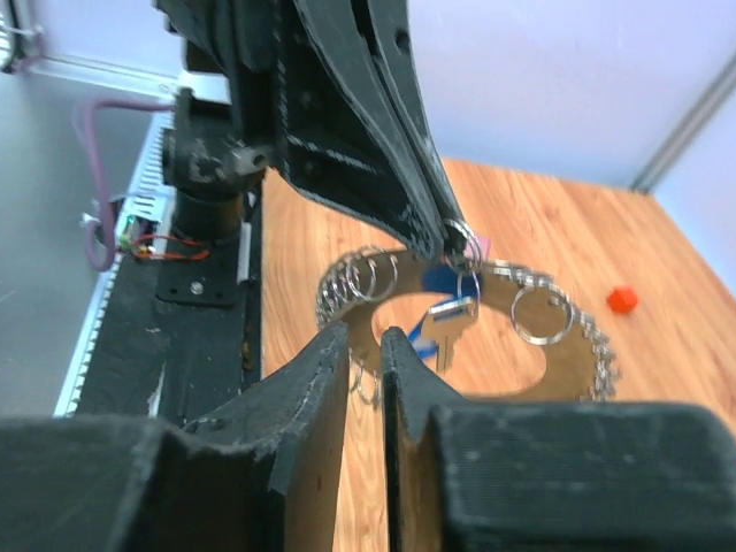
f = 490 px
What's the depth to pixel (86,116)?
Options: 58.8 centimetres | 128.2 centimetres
58.8 centimetres

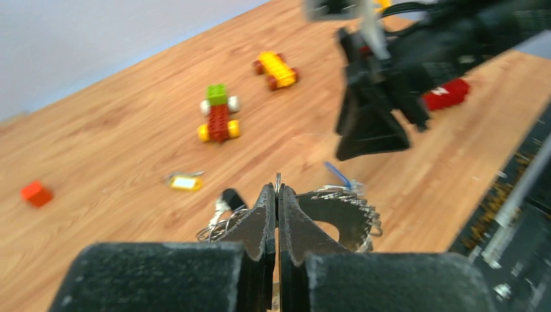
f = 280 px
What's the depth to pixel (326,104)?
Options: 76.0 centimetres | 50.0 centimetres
50.0 centimetres

